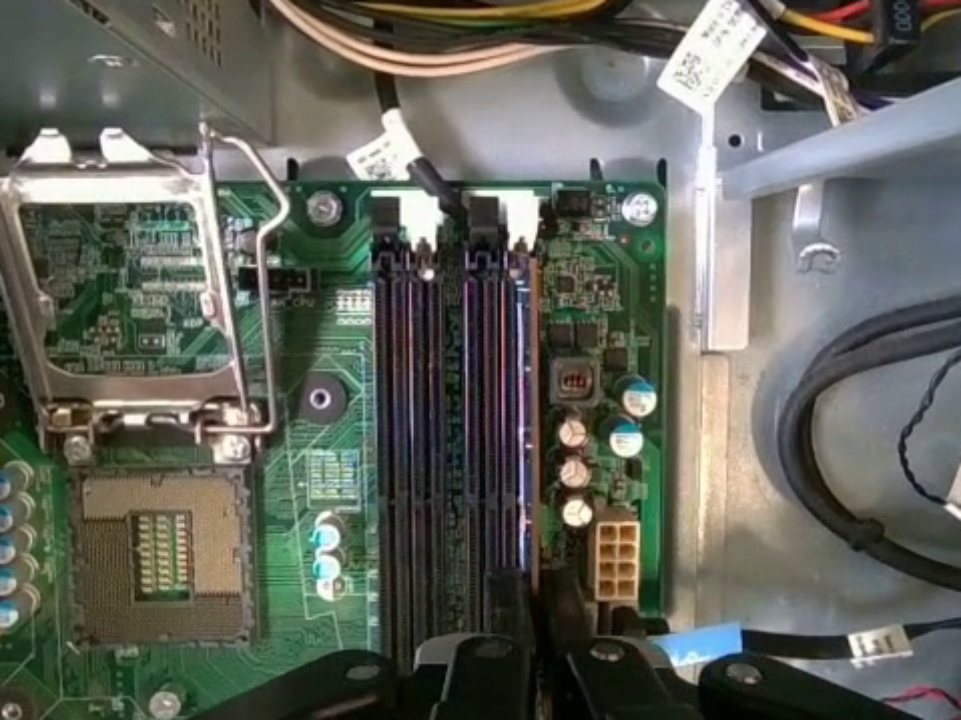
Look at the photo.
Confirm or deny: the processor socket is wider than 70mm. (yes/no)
No
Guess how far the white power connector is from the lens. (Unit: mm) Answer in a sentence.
The distance from the camera to the white power connector is 178mm.
